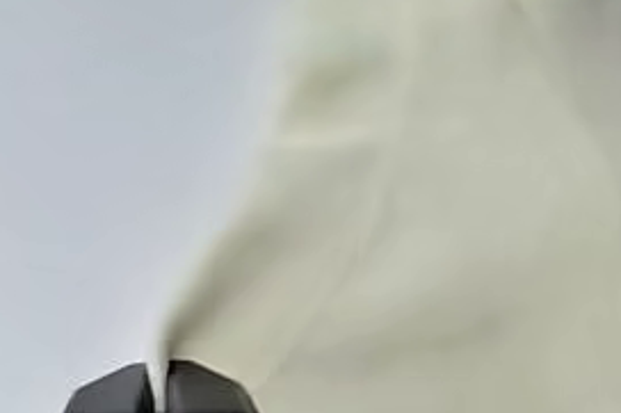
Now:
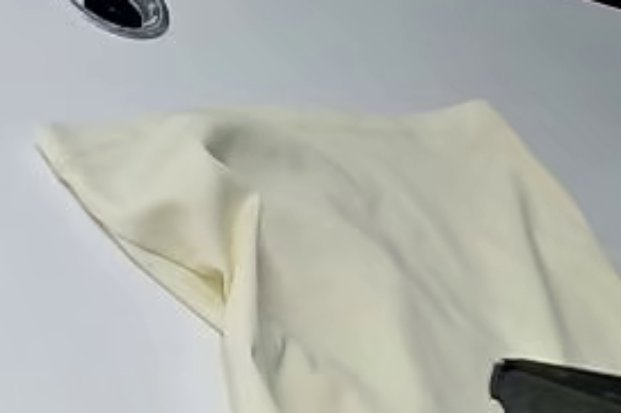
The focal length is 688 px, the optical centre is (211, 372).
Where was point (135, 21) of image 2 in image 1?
out of view
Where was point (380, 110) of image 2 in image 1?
out of view
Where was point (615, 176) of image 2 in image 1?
out of view
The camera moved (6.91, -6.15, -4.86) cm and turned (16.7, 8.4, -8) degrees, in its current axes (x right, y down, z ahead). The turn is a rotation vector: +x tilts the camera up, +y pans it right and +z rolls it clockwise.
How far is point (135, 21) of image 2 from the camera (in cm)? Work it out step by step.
Match in image 1: out of view, so can't triangulate
Estimated depth ≈ 34.5 cm
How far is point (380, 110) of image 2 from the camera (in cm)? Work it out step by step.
Match in image 1: out of view, so can't triangulate
Estimated depth ≈ 40.4 cm
